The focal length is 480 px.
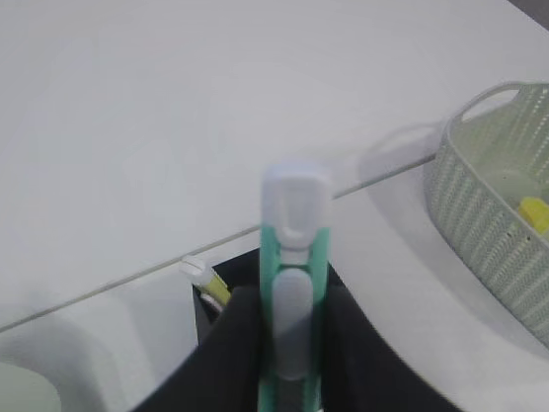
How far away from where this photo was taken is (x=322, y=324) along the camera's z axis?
0.358ft

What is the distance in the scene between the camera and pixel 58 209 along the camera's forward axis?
0.41 metres

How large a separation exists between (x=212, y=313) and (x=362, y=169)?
25.0 cm

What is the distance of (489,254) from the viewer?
1.188 feet

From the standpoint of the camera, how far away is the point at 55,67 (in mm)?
515

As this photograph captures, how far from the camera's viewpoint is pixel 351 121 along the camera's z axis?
1.644 feet

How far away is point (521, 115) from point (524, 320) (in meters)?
0.18

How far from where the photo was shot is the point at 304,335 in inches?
4.33

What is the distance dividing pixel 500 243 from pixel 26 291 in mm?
343

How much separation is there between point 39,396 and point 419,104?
43.8 cm

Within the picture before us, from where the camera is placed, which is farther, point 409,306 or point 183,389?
point 409,306

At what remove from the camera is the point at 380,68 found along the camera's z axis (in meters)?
0.56

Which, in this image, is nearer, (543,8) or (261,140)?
(261,140)

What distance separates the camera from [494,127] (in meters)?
0.43

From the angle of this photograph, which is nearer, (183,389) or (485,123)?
(183,389)

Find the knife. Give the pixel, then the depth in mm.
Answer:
[293, 301], 107 mm

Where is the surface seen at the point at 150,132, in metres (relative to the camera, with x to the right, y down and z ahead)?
(-0.119, -0.070, 0.469)

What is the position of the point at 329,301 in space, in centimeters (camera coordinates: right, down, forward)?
(1.2, 2.1, 10.9)
